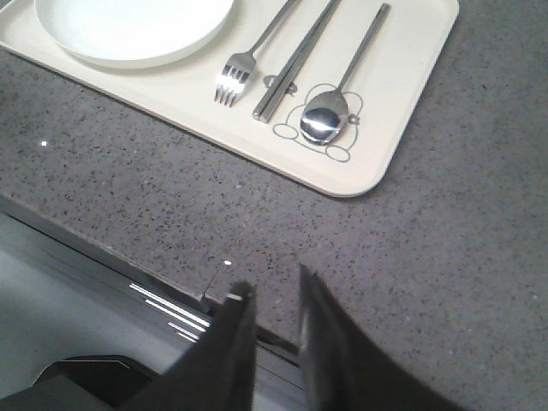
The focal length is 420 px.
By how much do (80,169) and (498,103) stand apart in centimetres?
34.9

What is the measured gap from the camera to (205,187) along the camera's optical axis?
32.1 cm

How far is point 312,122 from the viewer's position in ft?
1.126

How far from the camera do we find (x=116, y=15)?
0.400 metres

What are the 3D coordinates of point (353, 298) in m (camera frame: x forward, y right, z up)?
(0.283, 0.055, -0.069)

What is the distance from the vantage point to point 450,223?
311 mm

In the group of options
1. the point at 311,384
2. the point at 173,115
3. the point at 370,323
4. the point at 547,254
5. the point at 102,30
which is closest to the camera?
the point at 311,384

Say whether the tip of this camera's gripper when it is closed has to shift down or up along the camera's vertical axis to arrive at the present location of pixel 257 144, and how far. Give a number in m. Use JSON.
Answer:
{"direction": "up", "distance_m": 0.073}

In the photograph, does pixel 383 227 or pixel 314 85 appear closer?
pixel 383 227

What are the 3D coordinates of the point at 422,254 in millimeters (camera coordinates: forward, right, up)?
(298, 107, -42)

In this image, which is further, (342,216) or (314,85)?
(314,85)

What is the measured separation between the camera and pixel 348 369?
0.235ft

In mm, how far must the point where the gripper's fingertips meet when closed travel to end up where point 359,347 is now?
40

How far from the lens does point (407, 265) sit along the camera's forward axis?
0.295 meters

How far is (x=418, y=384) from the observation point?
0.068 metres

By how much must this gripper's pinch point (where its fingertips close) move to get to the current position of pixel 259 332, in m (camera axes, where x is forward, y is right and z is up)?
(0.162, -0.011, -0.058)

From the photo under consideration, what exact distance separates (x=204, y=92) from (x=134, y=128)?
66 mm

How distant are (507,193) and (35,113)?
1.243 feet

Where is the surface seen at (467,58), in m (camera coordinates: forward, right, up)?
(0.390, 0.179, 0.125)

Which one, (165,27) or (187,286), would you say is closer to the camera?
(187,286)

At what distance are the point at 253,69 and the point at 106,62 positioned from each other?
12.3 centimetres

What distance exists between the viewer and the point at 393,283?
28.8 cm

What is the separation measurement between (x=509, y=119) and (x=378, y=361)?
0.348m

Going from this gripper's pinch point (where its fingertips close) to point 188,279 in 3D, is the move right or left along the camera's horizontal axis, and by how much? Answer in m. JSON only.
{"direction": "left", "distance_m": 0.059}

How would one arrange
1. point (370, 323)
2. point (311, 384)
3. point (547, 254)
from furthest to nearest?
point (547, 254)
point (370, 323)
point (311, 384)

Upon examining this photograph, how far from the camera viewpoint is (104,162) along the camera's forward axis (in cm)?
32.8

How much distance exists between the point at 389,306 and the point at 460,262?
0.062 m
